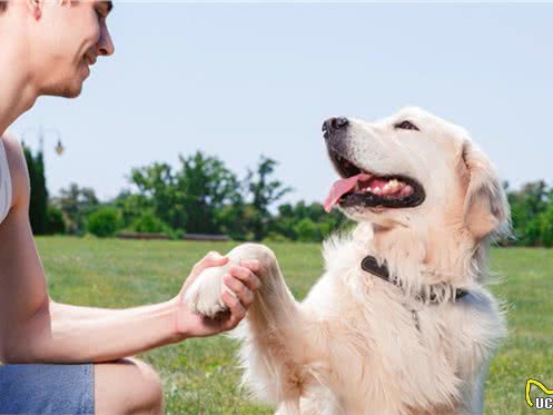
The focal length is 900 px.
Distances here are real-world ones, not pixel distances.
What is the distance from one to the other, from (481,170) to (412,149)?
0.30 m

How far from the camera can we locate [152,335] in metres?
2.75

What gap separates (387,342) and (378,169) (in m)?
0.73

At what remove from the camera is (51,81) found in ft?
7.45

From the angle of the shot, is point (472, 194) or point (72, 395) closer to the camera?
point (72, 395)

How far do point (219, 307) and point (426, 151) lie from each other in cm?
137

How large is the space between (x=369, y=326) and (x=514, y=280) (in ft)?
41.6

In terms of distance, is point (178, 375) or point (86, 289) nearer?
point (178, 375)

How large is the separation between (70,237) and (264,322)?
30743mm

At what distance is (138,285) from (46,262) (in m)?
5.81

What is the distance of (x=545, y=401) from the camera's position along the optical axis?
4.98 meters

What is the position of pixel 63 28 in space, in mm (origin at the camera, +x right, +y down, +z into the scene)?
(-514, -433, 2181)

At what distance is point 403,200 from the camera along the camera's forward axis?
11.9ft

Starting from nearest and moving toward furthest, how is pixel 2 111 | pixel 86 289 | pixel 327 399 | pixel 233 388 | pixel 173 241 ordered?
pixel 2 111
pixel 327 399
pixel 233 388
pixel 86 289
pixel 173 241

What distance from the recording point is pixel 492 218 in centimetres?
347

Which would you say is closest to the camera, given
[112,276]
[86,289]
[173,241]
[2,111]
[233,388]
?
[2,111]

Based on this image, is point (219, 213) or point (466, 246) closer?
point (466, 246)

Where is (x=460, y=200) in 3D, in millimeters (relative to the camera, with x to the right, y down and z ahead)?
(739, -27, 3610)

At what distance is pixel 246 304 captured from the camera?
2.70 meters

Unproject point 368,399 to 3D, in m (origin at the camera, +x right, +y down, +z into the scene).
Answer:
(0.33, 0.69, 3.24)

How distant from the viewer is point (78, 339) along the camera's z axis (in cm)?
272

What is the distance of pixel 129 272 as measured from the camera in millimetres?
14994

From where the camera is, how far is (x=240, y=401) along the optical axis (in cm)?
469
